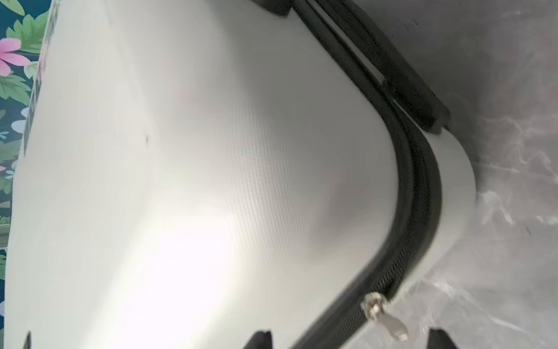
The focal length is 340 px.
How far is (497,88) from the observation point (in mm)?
211

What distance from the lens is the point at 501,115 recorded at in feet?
0.69

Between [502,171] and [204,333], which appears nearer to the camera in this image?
[204,333]

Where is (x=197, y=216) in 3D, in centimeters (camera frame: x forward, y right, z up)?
(11.9, -2.5, -1.2)

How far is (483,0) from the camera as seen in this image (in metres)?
0.22

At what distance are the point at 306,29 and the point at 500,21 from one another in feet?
0.50

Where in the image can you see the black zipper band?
(417, 184)

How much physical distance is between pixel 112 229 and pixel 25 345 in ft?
0.59

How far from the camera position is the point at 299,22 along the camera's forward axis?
160mm

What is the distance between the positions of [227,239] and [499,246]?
19.4 centimetres

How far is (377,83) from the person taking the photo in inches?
5.96

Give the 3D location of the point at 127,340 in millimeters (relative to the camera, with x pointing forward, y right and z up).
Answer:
(153, -57, -60)

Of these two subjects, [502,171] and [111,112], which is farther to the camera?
[502,171]

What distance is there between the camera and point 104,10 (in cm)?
16.7

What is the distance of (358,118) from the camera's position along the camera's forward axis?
13.3 cm

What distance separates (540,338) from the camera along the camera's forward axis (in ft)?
0.63

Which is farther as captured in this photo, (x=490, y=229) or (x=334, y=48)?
(x=490, y=229)

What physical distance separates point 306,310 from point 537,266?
16.4 cm
